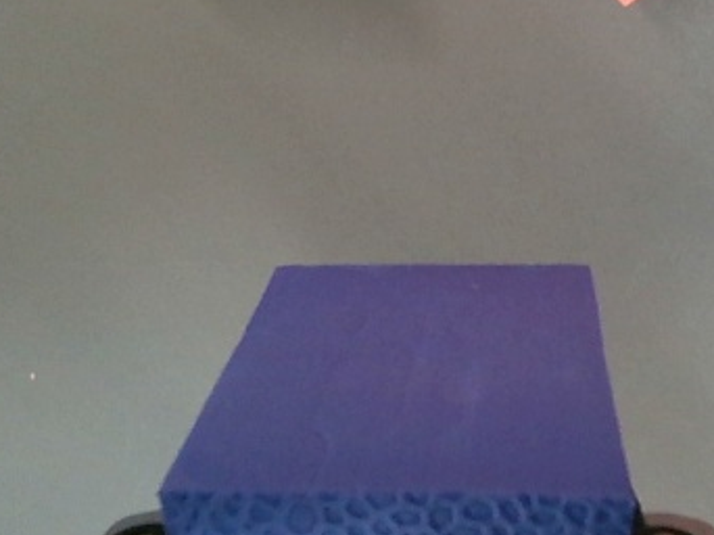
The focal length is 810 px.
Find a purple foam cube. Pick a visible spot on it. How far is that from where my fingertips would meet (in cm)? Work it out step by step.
Where the fingertips would meet: at (427, 497), depth ≈ 16.4 cm
Purple foam cube: at (399, 496), depth ≈ 9.9 cm
Forward = object depth - fingertip depth = 9.9 - 16.4 = -6.5 cm
Right of the fingertips ≈ 0.1 cm
Down from the fingertips ≈ -2.5 cm
Total distance = sqrt(forward^2 + right^2 + down^2) = sqrt((-6.5)^2 + 0.1^2 + (-2.5)^2) = 7.0 cm
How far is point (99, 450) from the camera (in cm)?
41.8
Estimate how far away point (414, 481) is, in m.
0.100
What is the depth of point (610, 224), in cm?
30.9
